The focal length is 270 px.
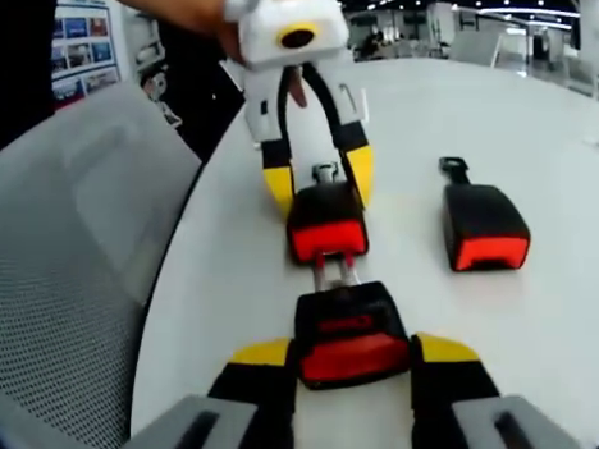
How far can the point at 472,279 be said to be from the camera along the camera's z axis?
0.435 feet

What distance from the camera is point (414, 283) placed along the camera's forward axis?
0.145m

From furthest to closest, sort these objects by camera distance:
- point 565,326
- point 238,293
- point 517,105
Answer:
point 517,105 → point 238,293 → point 565,326

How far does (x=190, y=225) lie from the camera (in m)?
0.259

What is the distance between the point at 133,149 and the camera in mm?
278

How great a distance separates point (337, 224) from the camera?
0.516 feet

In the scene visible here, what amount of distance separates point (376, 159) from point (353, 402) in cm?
24.3

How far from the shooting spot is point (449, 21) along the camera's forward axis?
4025 millimetres

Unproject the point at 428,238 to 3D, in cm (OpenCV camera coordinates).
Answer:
(8.7, 1.0, 16.9)

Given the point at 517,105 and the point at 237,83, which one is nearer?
the point at 517,105

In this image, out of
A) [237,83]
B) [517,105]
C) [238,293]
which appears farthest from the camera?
[237,83]

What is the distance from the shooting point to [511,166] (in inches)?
8.36

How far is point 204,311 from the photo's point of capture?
0.167 metres

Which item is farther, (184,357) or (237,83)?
(237,83)

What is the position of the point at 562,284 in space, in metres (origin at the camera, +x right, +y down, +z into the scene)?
(0.157, 0.039, 0.103)

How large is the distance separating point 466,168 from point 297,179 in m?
0.172

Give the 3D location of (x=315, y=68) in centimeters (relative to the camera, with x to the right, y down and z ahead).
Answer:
(0.8, -11.7, 18.0)

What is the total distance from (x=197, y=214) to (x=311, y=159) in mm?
146

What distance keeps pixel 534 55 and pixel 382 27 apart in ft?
11.661

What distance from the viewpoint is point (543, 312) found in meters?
0.097

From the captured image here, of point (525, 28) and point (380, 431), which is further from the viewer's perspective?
point (525, 28)

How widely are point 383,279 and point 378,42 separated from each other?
660.1cm

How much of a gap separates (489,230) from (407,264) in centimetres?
5.6
